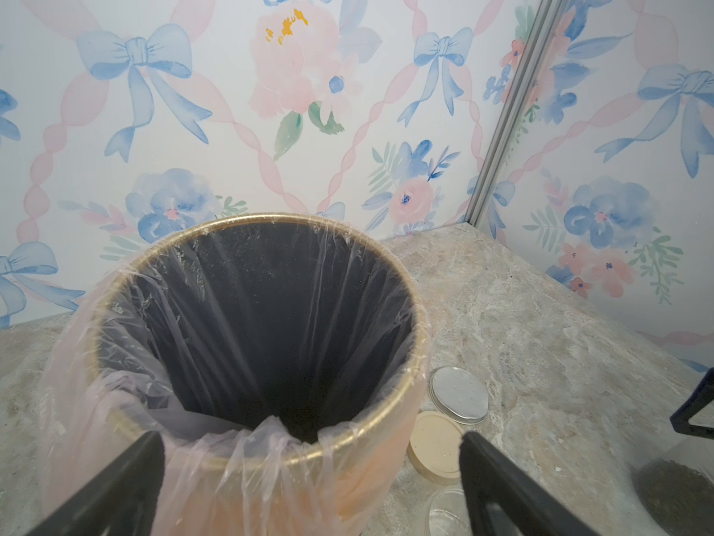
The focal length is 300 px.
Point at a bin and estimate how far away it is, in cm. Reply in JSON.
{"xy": [248, 343], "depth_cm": 32.0}
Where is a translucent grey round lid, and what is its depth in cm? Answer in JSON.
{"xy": [456, 389], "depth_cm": 44.9}
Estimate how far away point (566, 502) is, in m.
0.350
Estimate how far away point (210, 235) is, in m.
0.275
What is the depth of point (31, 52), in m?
0.378
